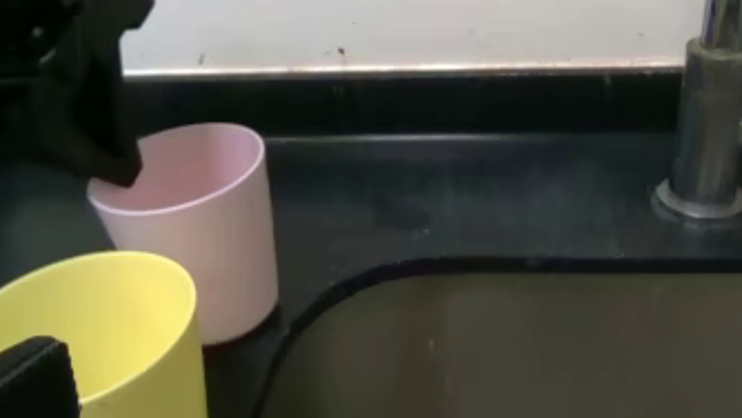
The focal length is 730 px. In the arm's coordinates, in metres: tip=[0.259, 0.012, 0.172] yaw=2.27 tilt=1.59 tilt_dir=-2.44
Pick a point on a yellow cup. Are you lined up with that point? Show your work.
Yellow cup: pixel (109, 301)
Where the gripper would land, going straight down: below the picture
Gap right in the picture ≈ -0.129 m
Gap up in the picture ≈ 0.141 m
Picture right, in the arm's axes = (cos(yaw), sin(yaw)) = (cos(2.27), sin(2.27)) = (-0.644, 0.765)
Picture up, in the arm's axes = (-sin(yaw), cos(yaw)) = (-0.765, -0.644)
Move = gap right × picture right + gap up × picture up = -0.129 × (-0.644, 0.765) + 0.141 × (-0.765, -0.644) = (-0.025, -0.189) m
New position = tip + move = (0.259, 0.012) + (-0.025, -0.189) = (0.234, -0.177) m
Length of the move = √((-0.025)² + (-0.189)²) = 0.191 m
Lined up (within 0.02 m)? 0.191 ≥ 0.02, so no
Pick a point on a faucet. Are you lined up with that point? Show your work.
Faucet: pixel (732, 112)
Where the gripper would land, going straight down: below the picture
Gap right in the picture ≈ 0.153 m
Gap up in the picture ≈ 0.289 m
Picture right, in the arm's axes = (cos(yaw), sin(yaw)) = (cos(2.27), sin(2.27)) = (-0.644, 0.765)
Picture up, in the arm's axes = (-sin(yaw), cos(yaw)) = (-0.765, -0.644)
Move = gap right × picture right + gap up × picture up = 0.153 × (-0.644, 0.765) + 0.289 × (-0.765, -0.644) = (-0.320, -0.069) m
New position = tip + move = (0.259, 0.012) + (-0.320, -0.069) = (-0.061, -0.057) m
Length of the move = √((-0.320)² + (-0.069)²) = 0.327 m
Lined up (within 0.02 m)? 0.327 ≥ 0.02, so no
